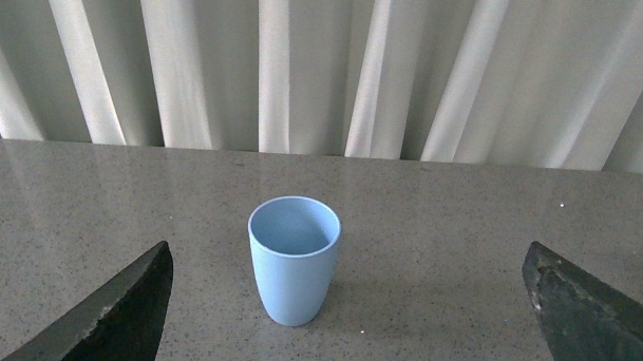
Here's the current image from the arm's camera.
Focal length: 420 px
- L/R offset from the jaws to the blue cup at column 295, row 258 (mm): left 16
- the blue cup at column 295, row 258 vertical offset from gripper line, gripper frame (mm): down 154
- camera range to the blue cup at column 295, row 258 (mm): 327
